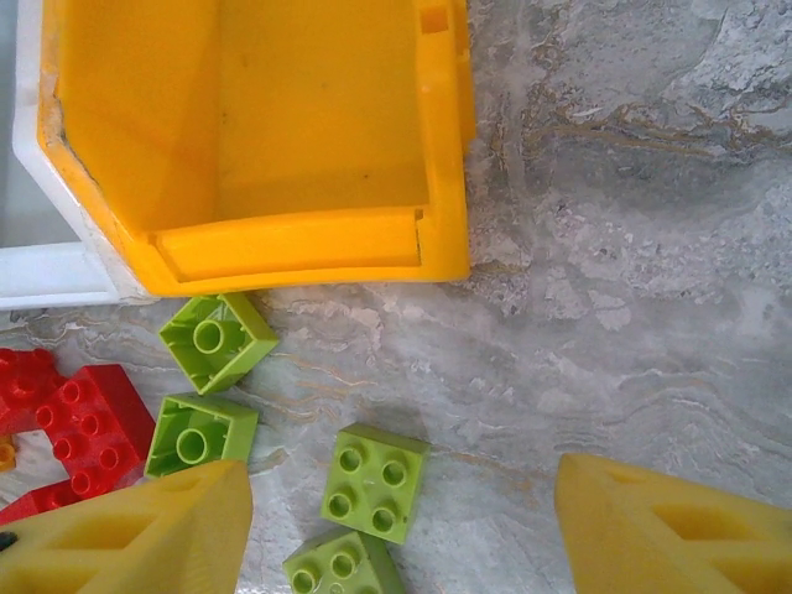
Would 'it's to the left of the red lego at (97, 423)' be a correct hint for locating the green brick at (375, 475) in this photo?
no
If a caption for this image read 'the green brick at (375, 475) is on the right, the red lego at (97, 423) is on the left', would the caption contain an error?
no
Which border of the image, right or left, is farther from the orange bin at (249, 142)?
right
